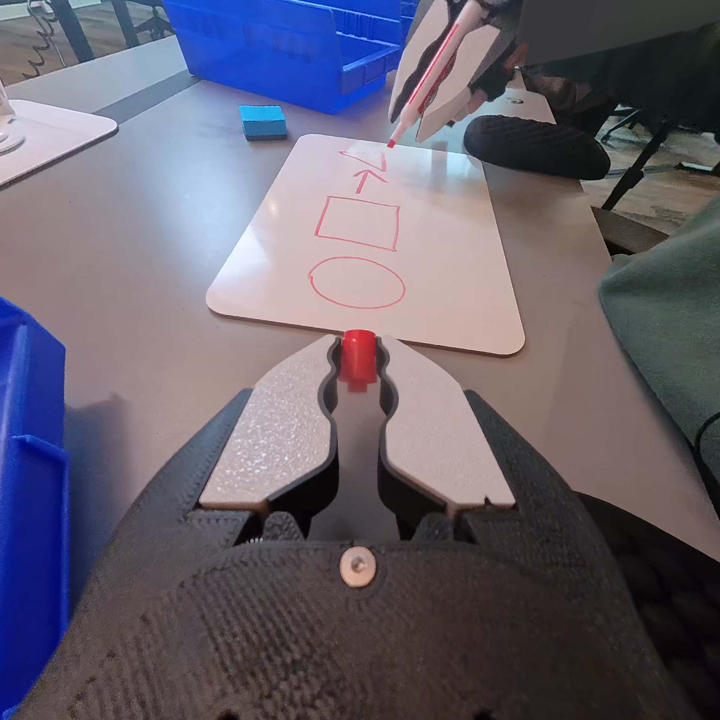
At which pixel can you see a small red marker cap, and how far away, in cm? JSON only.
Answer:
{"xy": [356, 358], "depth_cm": 13.3}

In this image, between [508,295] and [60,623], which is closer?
[60,623]

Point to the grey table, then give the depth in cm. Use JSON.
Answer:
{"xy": [117, 253], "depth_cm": 23.5}

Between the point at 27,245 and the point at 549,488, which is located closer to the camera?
the point at 549,488

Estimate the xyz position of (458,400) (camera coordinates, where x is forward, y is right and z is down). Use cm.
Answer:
(9.1, 3.0, 1.2)

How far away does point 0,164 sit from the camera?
0.285 meters

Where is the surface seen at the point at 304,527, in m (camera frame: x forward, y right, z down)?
(0.137, -0.025, 0.076)

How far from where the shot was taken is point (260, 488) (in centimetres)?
6.6

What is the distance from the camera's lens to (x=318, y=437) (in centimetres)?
7.9

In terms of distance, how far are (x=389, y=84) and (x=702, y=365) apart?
0.634m

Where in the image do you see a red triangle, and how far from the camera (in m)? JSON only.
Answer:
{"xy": [364, 158], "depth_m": 0.364}

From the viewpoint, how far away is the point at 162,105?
41.0 cm

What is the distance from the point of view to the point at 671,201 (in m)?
2.022

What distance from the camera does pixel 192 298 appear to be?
215mm

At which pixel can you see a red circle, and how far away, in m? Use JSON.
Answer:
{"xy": [357, 282], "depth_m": 0.237}

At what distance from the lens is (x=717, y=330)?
17.6cm

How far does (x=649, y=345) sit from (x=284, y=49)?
53.3cm

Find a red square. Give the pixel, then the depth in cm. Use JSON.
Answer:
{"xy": [358, 222], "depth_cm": 28.4}

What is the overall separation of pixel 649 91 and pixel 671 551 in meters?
0.424

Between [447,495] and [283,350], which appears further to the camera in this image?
[283,350]

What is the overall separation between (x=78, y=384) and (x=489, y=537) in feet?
0.712

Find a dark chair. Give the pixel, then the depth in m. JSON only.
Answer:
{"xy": [537, 146], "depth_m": 0.377}

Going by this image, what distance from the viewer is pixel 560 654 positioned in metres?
0.041
